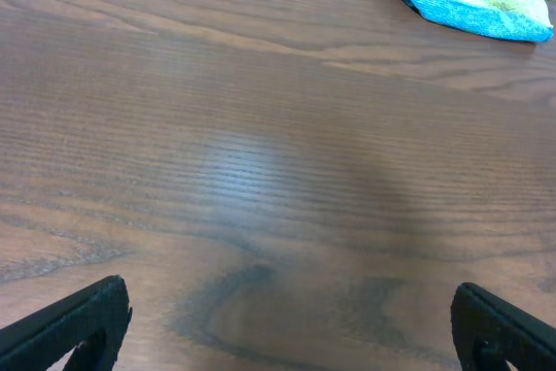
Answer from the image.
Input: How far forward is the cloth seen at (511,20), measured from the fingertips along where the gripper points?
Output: About 31.3 cm, forward only.
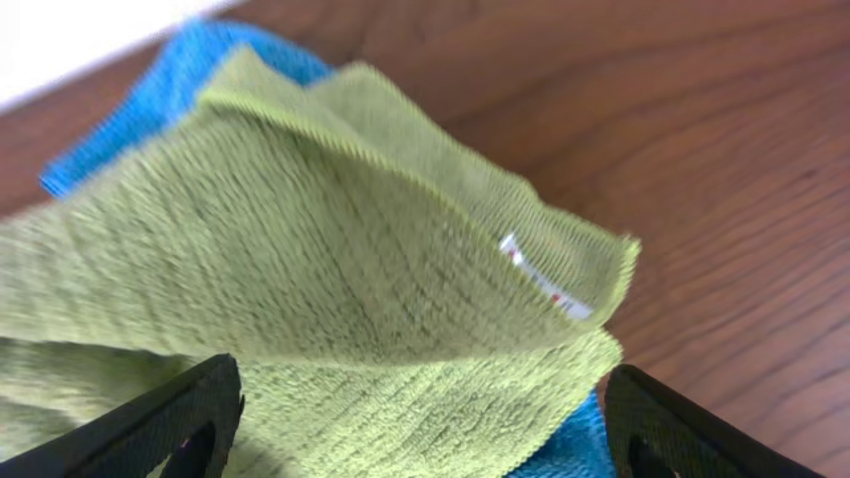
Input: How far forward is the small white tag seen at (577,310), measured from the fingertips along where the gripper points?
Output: About 4.3 cm, forward only.
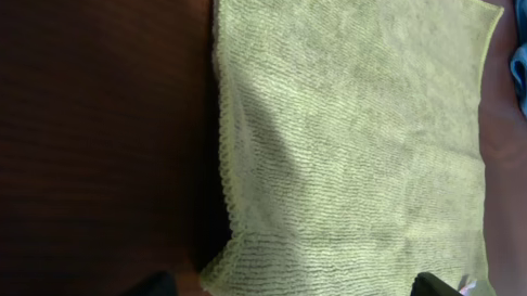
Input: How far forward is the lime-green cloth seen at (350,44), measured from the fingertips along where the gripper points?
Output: About 12.9 cm, forward only.
